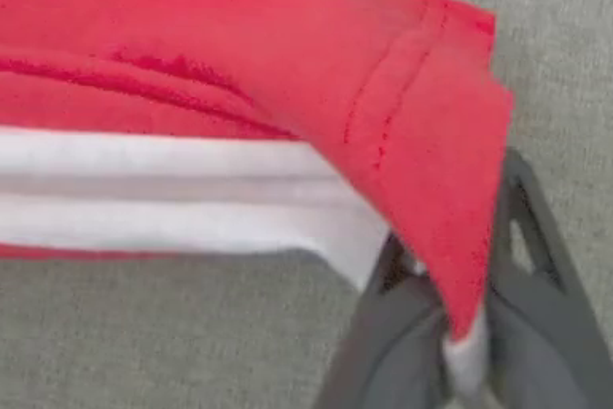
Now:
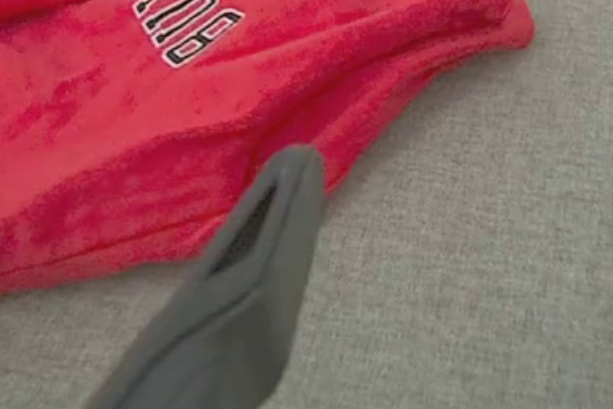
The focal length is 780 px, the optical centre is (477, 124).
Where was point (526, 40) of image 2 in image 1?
out of view
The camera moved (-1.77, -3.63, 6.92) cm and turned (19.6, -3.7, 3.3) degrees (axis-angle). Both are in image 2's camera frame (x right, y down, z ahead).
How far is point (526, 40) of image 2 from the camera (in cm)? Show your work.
Match in image 1: out of view, so can't triangulate
Depth ≈ 24.1 cm
